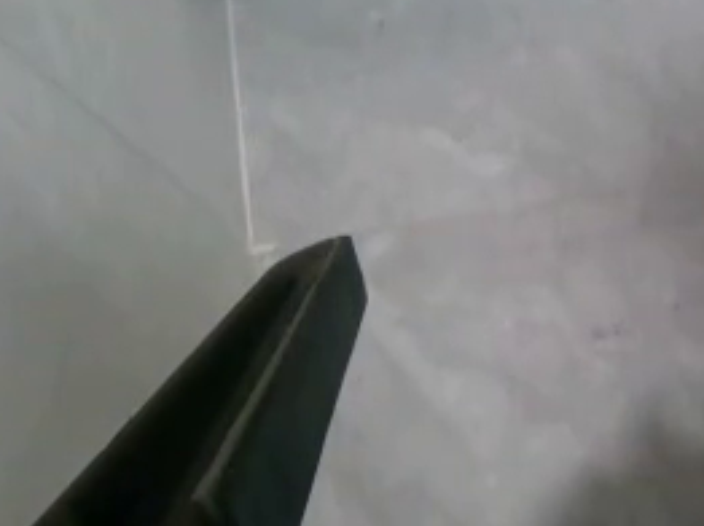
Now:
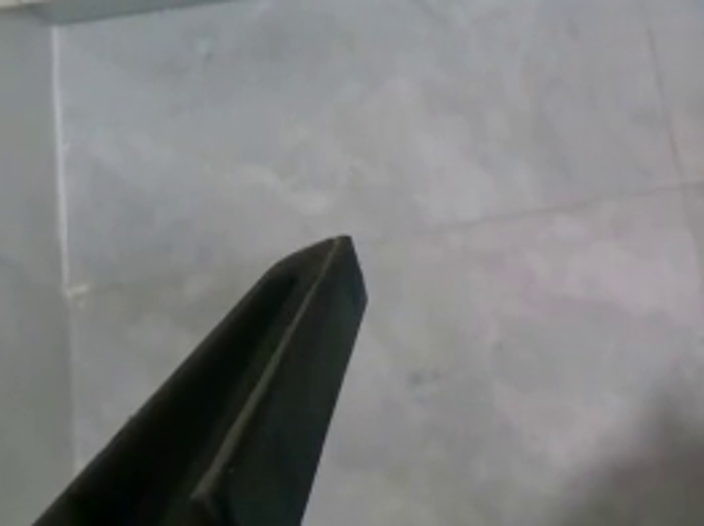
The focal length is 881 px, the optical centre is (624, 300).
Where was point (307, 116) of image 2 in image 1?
[479, 83]
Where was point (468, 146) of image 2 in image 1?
[637, 113]
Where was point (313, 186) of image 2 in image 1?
[488, 151]
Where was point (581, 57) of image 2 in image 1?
out of view
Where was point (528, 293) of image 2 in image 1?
[701, 255]
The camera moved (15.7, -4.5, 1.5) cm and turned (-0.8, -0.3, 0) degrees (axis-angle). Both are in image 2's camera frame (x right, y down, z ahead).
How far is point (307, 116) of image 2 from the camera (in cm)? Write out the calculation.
In image 1: (479, 83)
Lens distortion: small
Without the rotation = (479, 83) rotated by (0.8, 0.3, 0) degrees = (483, 70)
Parallax in x = 483 - 307 = 176 px
Pixels from centre = 483 - 624 = -141 px
Depth = (focal length * move right - pixels from centre * move ahead) / parallax = (881 * 15.7 - (-141) * 1.5) / 176 = (13831.7 - (-211.5)) / 176 = 14043.2 / 176 = 79.8 cm
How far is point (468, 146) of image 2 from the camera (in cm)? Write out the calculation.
In image 1: (637, 113)
Lens distortion: small
Without the rotation = (637, 113) rotated by (0.8, 0.3, 0) degrees = (642, 100)
Parallax in x = 642 - 468 = 174 px
Pixels from centre = 642 - 624 = 18 px
Depth = (focal length * move right - pixels from centre * move ahead) / parallax = (881 * 15.7 - 18 * 1.5) / 174 = (13831.7 - 27) / 174 = 13804.7 / 174 = 79.3 cm
